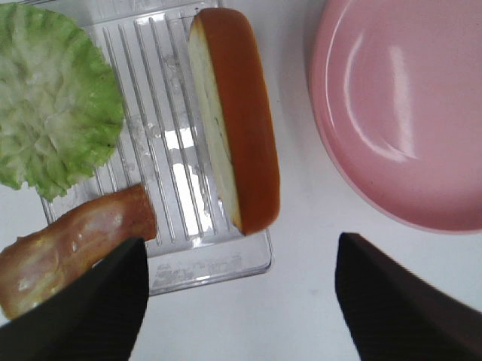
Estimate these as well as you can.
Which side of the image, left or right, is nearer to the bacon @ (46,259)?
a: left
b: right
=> a
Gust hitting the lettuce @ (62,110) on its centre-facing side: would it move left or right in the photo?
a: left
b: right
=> a
